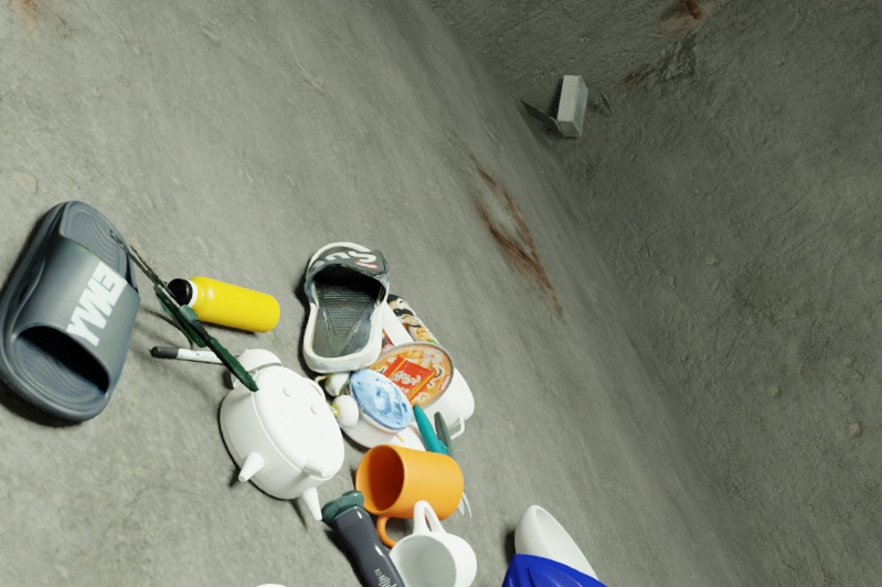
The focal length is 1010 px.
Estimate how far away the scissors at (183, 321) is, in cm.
90.9
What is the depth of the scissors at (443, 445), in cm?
121.1
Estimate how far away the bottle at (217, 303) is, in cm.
104.3
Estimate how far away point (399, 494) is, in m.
1.089
